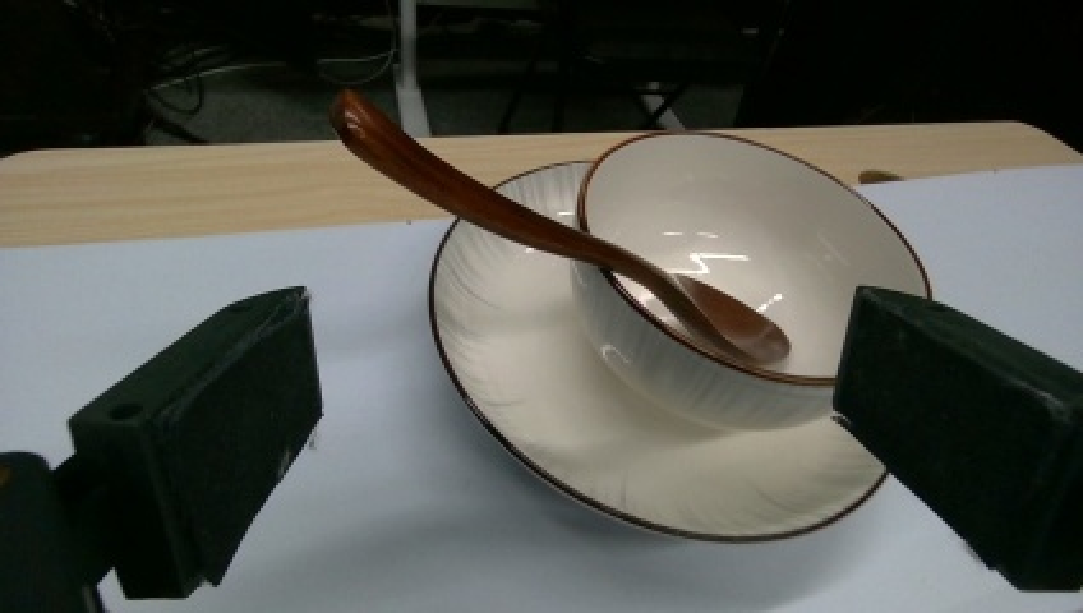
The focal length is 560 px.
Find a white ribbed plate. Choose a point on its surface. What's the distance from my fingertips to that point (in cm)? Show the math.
Where the fingertips would meet: at (591, 316), depth ≈ 11.2 cm
White ribbed plate: at (701, 484), depth ≈ 18.7 cm
Forward = object depth - fingertip depth = 18.7 - 11.2 = 7.5 cm
Right of the fingertips ≈ 4.4 cm
Down from the fingertips ≈ 5.8 cm
Distance = √(forward² + right² + down²) = √(7.5² + 4.4² + 5.8²) = 10.5 cm
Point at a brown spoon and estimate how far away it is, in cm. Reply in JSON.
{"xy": [739, 335], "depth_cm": 18.9}
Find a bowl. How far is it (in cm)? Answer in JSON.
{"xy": [706, 200], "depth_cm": 21.5}
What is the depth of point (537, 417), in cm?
19.6
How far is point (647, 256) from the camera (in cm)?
21.2
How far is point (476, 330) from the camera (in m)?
0.211
